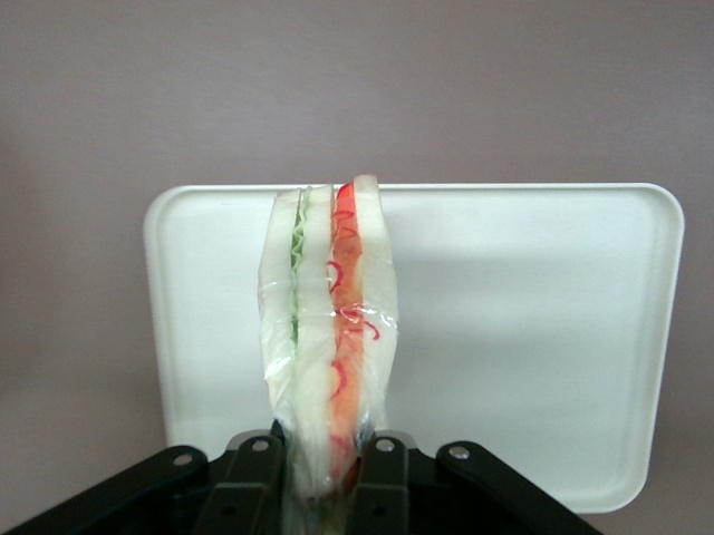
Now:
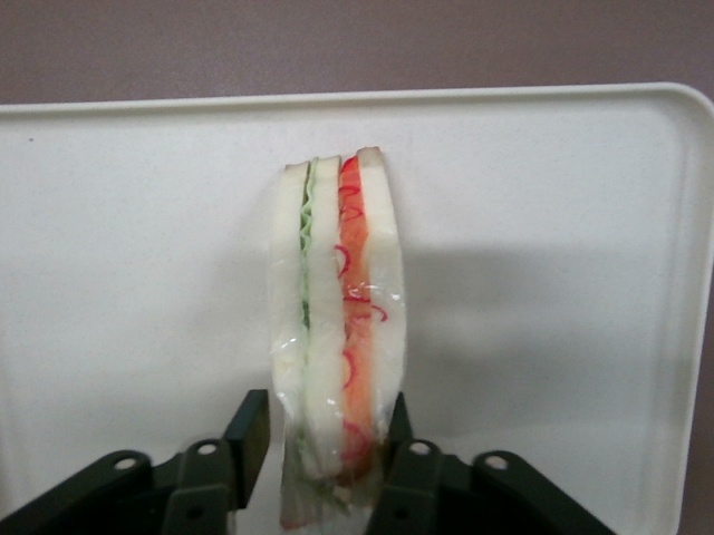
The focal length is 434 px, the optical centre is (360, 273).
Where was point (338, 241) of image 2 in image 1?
moved
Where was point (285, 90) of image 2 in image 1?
[395, 178]
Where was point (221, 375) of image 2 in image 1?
hidden
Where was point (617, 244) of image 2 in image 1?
[609, 283]
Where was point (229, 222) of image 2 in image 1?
hidden
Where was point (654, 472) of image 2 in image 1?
[630, 439]
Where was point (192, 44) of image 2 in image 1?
[337, 146]
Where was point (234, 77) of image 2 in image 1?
[363, 168]
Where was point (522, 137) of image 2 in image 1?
[549, 212]
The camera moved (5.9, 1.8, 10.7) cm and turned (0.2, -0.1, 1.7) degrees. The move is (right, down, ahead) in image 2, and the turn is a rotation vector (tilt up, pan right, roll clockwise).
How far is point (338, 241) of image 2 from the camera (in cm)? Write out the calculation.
Match in image 1: it moved, so can't triangulate
Estimated depth: about 15.5 cm
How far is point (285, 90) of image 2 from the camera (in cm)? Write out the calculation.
Match in image 1: (395, 178)
Lens distortion: small
Corrected for the turn = (395, 178) rotated by (-0.2, 0.1, -1.7) degrees = (393, 179)
Disparity in x = 393 - 285 = 108 px
Pixels from centre = 393 - 360 = 33 px
Depth = (focal length * move right - pixels from centre * move ahead) / disparity = (434 * 5.9 - 33 * 10.7) / 108 = (2560.6 - 353.1) / 108 = 2207.5 / 108 = 20.4 cm
